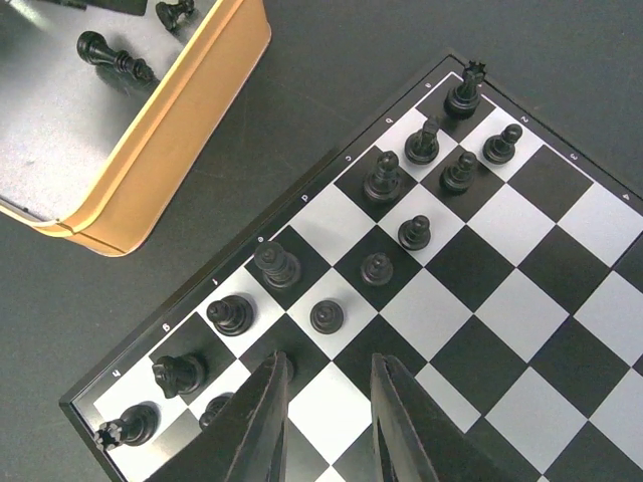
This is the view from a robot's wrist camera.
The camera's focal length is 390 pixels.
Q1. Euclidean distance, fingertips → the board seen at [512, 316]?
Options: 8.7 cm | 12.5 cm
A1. 12.5 cm

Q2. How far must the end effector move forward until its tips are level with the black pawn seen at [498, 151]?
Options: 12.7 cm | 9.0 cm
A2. 12.7 cm

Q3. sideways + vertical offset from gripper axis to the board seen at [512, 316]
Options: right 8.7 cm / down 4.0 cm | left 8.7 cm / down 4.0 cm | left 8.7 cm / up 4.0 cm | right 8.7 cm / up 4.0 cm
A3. right 8.7 cm / down 4.0 cm

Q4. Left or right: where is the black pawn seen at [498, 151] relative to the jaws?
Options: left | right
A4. right

